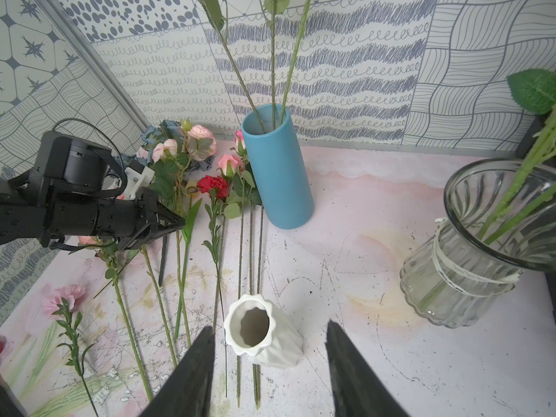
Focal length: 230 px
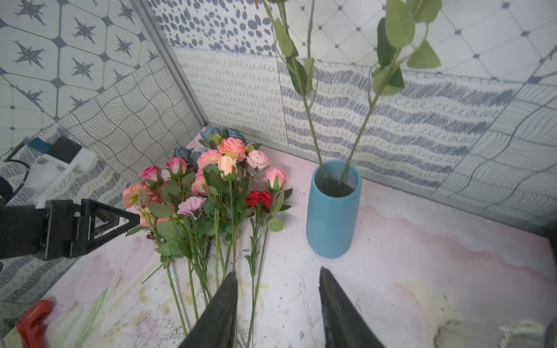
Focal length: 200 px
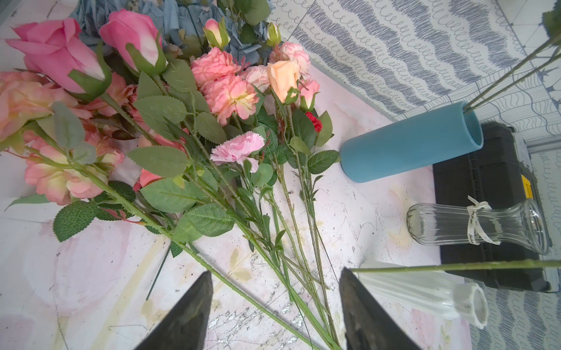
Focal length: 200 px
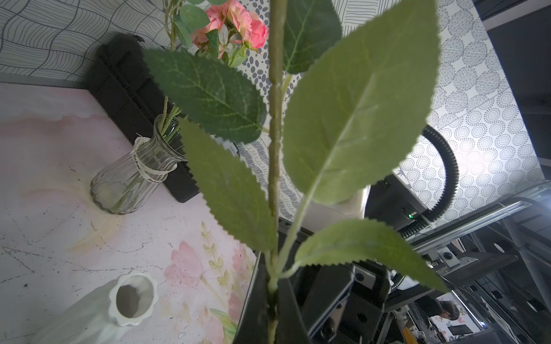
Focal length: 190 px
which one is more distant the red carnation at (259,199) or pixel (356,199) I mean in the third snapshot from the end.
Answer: The red carnation at (259,199) is further away.
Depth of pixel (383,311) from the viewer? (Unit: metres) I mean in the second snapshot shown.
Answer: It's roughly 0.359 m from the lens.
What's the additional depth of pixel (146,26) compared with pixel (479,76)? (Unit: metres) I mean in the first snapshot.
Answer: The gap is 0.114 m.
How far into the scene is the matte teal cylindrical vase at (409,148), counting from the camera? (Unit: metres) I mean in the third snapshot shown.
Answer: The matte teal cylindrical vase at (409,148) sits about 0.325 m away.
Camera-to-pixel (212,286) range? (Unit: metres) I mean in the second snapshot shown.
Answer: It's roughly 0.432 m from the lens.
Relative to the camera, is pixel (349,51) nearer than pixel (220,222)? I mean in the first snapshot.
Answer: Yes
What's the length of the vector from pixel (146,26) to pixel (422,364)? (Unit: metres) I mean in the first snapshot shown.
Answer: Around 0.785 m.
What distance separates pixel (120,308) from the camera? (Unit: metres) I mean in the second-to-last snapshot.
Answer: The depth is 0.224 m.
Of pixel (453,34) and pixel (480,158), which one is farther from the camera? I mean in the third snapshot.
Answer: Looks like pixel (480,158).
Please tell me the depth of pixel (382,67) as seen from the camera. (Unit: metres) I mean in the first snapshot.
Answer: 0.428 m from the camera.
